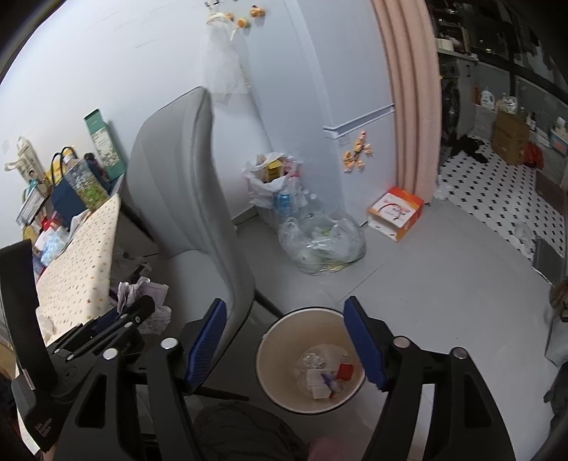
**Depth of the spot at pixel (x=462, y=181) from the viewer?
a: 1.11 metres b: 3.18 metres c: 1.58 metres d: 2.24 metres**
a

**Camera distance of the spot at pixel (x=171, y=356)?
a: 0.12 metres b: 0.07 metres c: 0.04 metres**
b

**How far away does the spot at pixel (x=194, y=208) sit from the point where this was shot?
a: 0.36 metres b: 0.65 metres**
a

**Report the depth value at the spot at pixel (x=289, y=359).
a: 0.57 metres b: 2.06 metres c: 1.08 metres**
a

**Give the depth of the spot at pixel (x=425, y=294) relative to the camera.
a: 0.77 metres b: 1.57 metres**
a

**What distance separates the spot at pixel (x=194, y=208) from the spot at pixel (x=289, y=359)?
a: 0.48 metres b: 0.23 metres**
a

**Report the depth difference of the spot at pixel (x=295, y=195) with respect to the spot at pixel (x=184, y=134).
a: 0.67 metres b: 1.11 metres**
a

